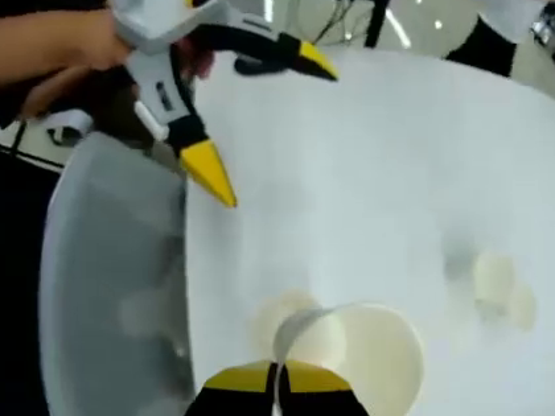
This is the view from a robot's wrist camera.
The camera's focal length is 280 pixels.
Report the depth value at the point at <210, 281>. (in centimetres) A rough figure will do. 34
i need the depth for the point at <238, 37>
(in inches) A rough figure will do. 8
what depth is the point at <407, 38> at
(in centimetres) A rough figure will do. 182
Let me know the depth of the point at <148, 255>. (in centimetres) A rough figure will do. 33
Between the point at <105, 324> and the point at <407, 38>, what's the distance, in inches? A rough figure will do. 100
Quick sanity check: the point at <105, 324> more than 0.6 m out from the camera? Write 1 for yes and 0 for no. 0
